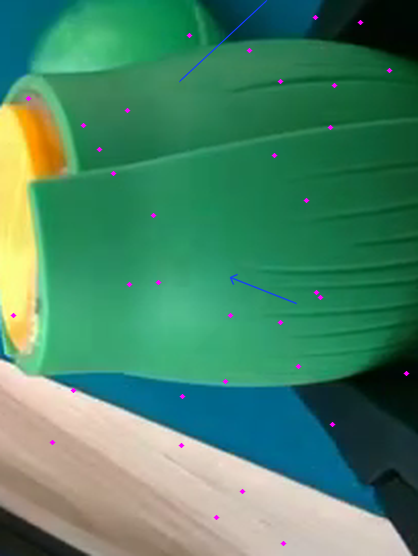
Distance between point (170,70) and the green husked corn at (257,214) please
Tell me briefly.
Straight-line distance, point (170,70) to the green husked corn at (257,214): 0.020m.
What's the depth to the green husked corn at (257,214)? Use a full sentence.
The green husked corn at (257,214) is at a depth of 0.067m.
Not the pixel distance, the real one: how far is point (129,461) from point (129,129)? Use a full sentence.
In the real scene, point (129,461) and point (129,129) are separated by 0.168m, point to point.
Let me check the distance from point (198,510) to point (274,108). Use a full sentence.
Measured point to point, point (198,510) and point (274,108) are 0.167m apart.
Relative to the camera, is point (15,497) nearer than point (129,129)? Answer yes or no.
No
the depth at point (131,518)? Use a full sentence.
In this image, the depth of point (131,518) is roughly 0.220m.
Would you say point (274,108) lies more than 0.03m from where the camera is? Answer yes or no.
Yes
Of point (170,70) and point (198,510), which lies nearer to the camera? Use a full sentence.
Between point (170,70) and point (198,510), the one more in the foreground is point (170,70).
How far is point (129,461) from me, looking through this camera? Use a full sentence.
From the viewpoint of this photo, point (129,461) is 0.216m away.
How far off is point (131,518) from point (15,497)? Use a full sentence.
As the crow flies, point (15,497) to point (131,518) is 0.048m.
